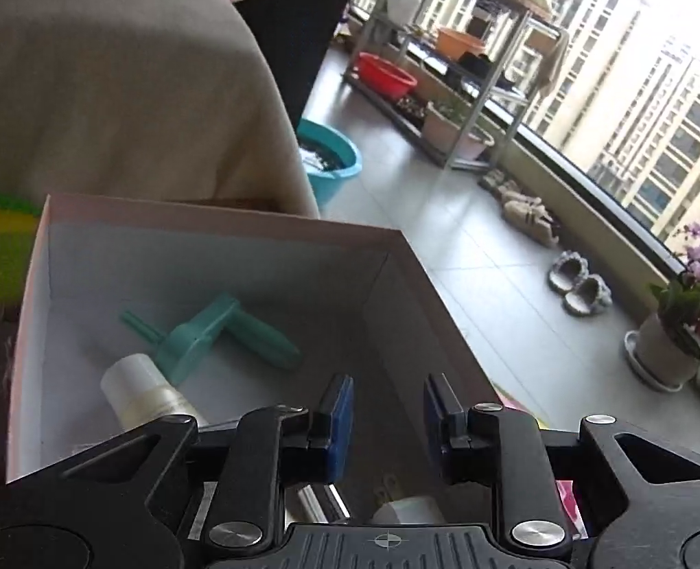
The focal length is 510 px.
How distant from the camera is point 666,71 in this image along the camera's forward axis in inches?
70.01

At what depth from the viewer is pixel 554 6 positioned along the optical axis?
2.026m

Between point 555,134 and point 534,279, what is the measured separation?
0.893 metres

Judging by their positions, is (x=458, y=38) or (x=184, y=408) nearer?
(x=184, y=408)

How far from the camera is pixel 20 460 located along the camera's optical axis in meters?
0.132

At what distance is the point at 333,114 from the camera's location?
214.1cm

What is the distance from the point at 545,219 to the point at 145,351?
6.279ft

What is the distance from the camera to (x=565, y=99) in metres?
2.113

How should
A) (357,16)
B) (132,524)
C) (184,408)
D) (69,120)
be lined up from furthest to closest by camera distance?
(357,16)
(69,120)
(184,408)
(132,524)

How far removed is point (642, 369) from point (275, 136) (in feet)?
5.036

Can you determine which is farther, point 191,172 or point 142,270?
point 191,172

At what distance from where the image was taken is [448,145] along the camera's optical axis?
2102 mm

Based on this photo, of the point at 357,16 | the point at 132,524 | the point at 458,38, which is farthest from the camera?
the point at 357,16

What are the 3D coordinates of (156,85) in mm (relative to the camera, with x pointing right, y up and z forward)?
(-125, 125, 293)

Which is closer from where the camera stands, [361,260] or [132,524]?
[132,524]

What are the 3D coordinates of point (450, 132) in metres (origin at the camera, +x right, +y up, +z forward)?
(0.422, 0.642, 2.078)

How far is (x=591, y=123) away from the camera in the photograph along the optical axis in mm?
2053

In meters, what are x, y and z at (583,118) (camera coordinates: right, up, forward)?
(1.056, 0.751, 2.070)

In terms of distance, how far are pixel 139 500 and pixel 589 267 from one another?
2060 mm

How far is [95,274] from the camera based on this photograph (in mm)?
242

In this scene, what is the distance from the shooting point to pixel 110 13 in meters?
0.258

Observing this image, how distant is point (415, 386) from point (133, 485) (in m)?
0.216

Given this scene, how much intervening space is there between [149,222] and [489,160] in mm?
2193
